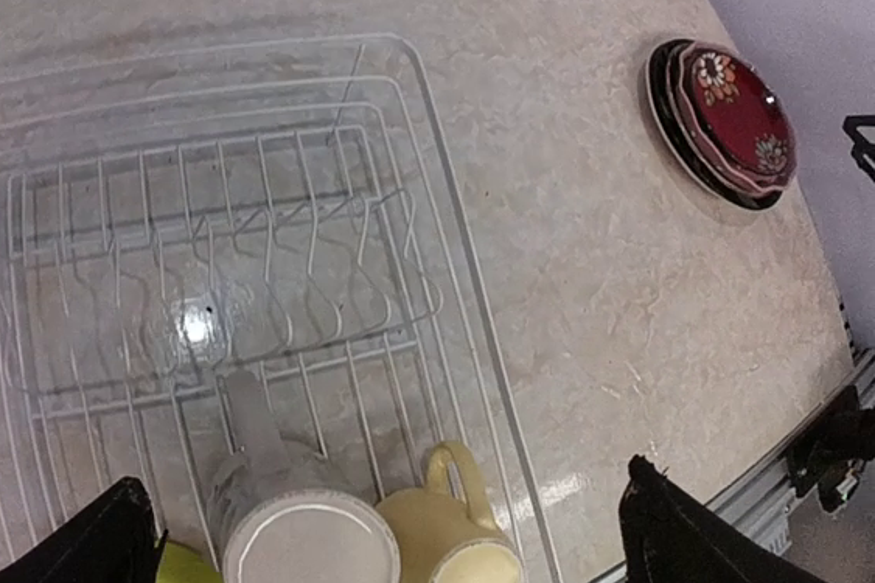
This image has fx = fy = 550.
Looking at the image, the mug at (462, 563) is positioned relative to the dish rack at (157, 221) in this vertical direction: down.
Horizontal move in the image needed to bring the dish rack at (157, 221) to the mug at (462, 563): right.
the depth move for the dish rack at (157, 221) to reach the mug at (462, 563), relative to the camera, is closer
